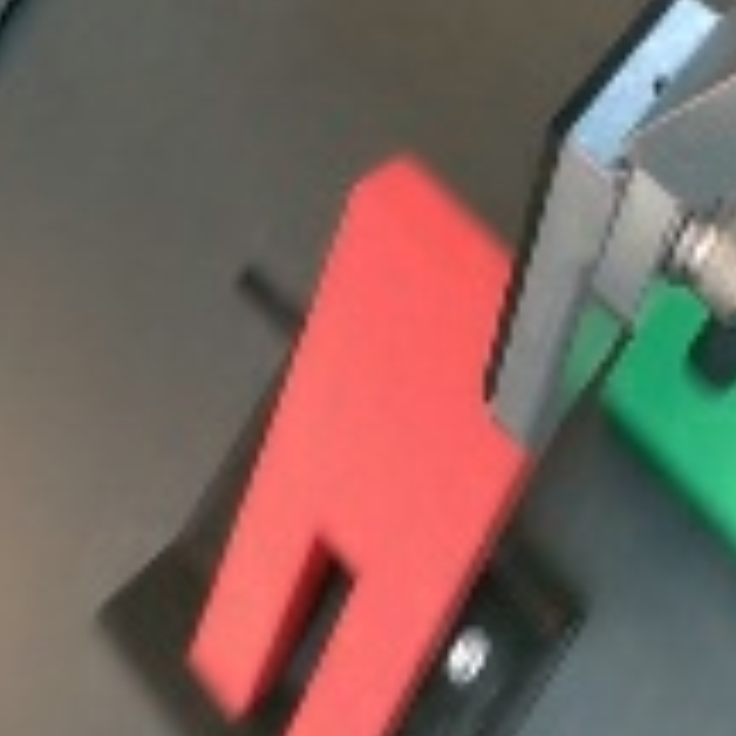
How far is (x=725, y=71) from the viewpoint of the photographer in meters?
0.107

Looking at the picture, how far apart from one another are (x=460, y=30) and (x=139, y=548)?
0.184 m

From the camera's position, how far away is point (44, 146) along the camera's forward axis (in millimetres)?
418

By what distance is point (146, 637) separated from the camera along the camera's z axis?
354 mm

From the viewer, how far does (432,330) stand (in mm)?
264

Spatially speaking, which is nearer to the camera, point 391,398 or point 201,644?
point 391,398

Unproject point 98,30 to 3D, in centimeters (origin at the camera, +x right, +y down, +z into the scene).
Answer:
(-10.9, -10.3, 41.8)

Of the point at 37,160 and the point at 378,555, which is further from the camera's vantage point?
the point at 37,160

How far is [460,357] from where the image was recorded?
0.262 meters

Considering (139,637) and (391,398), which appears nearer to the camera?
(391,398)

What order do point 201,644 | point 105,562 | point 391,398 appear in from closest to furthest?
point 391,398, point 201,644, point 105,562

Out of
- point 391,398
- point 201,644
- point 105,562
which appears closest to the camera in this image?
point 391,398

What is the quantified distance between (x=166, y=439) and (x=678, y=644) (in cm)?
18.2

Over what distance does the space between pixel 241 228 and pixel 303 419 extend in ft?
0.373

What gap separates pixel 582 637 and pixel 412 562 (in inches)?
3.62

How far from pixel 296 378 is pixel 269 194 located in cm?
11.3

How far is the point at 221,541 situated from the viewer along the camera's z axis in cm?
37.7

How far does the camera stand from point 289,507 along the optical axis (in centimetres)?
31.0

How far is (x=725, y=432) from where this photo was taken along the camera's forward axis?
0.305 meters

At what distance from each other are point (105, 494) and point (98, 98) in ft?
0.389

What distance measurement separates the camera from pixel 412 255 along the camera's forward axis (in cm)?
26.2

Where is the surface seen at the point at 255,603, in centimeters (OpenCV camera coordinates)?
(-3.5, 5.4, 32.9)

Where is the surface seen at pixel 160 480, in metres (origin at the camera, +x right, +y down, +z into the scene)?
(-0.078, 0.031, 0.392)
